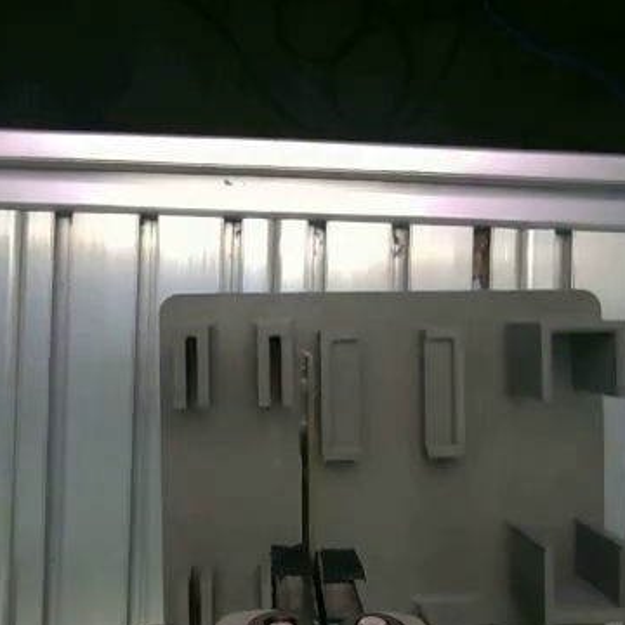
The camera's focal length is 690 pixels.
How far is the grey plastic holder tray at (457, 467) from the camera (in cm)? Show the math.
Real span ≈ 20.7 cm
Opposite edges: (163, 477), (602, 472)
Span in pixels = √((602 − 163)² + (477 − 472)²) = 439 px
Distance from the camera = focal length × real span / span in pixels = 690 × 20.7 / 439 = 32.5 cm
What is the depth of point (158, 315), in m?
0.325
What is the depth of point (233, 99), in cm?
115.8
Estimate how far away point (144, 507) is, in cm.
32.3
